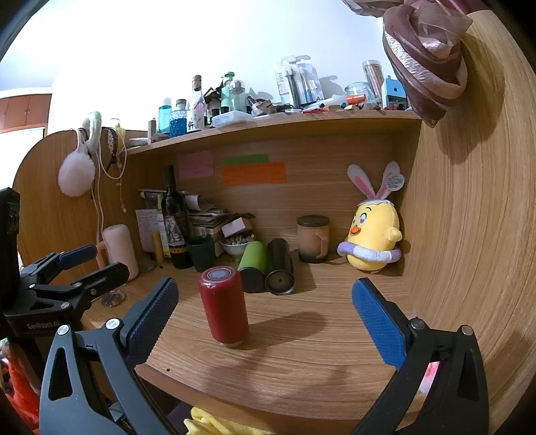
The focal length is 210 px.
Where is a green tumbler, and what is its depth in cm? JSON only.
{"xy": [252, 268], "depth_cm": 42.4}
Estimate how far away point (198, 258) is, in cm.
51.9
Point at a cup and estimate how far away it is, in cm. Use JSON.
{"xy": [201, 245], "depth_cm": 50.7}
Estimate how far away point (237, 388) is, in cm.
20.5
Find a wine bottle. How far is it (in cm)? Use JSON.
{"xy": [174, 206], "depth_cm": 52.3}
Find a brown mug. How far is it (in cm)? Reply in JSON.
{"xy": [313, 227], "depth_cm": 52.2}
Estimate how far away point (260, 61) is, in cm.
52.7
